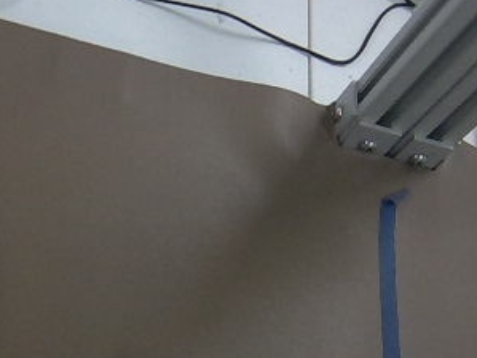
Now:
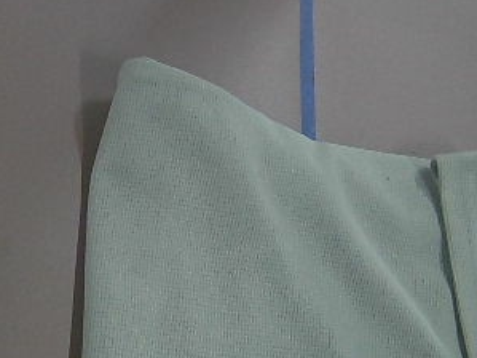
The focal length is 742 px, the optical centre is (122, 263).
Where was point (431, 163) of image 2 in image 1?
out of view
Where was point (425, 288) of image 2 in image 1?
out of view
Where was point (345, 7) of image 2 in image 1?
[435, 272]
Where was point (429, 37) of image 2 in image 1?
out of view
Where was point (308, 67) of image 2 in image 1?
out of view
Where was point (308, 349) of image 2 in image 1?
out of view
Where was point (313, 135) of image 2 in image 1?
out of view
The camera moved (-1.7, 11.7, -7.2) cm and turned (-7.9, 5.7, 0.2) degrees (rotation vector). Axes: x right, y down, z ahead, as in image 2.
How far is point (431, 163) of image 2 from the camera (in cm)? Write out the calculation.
Same point in image 1: out of view, so can't triangulate
Estimated depth ≈ 47.1 cm
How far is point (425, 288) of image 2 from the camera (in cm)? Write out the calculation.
Same point in image 1: out of view, so can't triangulate
Estimated depth ≈ 43.9 cm
